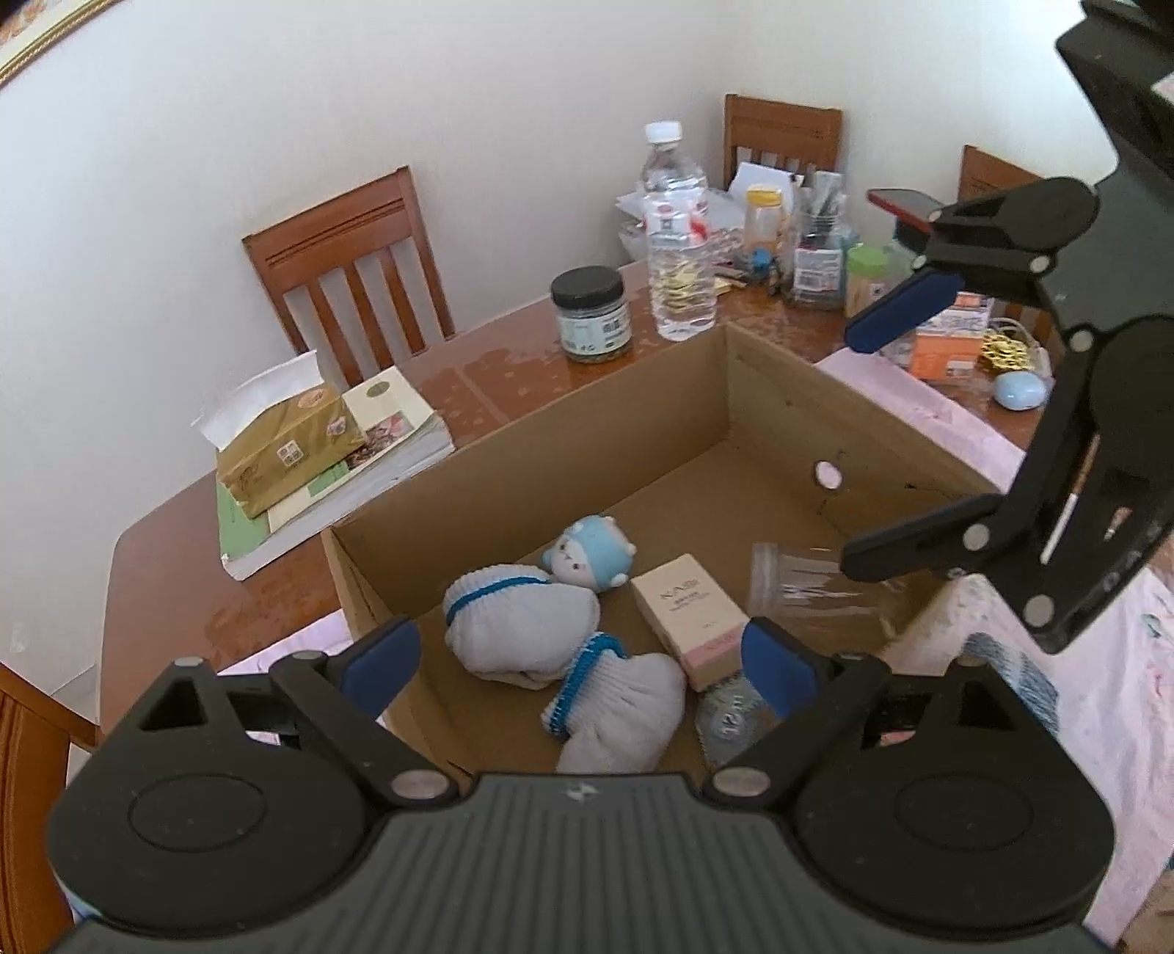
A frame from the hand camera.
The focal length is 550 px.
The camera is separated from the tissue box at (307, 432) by 42 cm.
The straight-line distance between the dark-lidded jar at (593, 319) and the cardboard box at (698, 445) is 17 cm.
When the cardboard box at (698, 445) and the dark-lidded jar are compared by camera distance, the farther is the dark-lidded jar.
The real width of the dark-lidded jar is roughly 7 cm.
